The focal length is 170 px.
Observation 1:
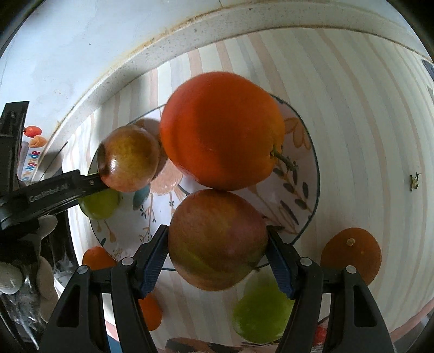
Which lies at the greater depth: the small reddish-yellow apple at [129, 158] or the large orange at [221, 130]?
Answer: small reddish-yellow apple
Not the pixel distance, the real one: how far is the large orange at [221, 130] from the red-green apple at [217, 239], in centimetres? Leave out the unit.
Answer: 5.4
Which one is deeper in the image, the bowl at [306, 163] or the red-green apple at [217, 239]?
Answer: bowl
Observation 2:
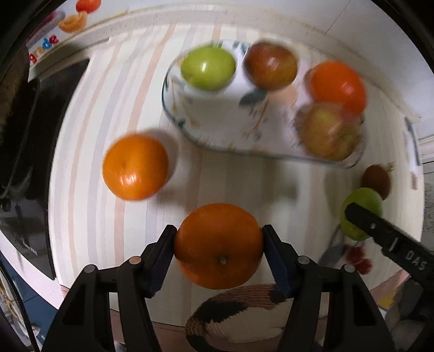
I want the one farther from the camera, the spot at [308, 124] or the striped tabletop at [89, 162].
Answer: striped tabletop at [89, 162]
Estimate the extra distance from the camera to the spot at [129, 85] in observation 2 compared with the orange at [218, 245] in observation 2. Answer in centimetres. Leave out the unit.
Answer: 8.6
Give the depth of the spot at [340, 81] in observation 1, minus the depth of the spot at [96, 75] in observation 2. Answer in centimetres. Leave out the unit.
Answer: -5.9
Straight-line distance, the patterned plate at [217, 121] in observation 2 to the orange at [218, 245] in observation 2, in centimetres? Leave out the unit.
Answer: 12.6
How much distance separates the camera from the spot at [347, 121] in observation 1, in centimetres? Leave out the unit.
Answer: 11.4
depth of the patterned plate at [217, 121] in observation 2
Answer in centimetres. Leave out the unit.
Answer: 16.6
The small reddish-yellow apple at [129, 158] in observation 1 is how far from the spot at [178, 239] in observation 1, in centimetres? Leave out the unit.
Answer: 8.0
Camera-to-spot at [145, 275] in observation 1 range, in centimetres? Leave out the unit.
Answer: 6.5
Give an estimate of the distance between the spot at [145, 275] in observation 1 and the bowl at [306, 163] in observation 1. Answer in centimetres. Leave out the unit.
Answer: 12.1
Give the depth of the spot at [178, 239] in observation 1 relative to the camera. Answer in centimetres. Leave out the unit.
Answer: 8.9
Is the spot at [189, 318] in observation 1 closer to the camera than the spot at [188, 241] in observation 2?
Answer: no
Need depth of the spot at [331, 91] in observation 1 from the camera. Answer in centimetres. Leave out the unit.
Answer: 11.8
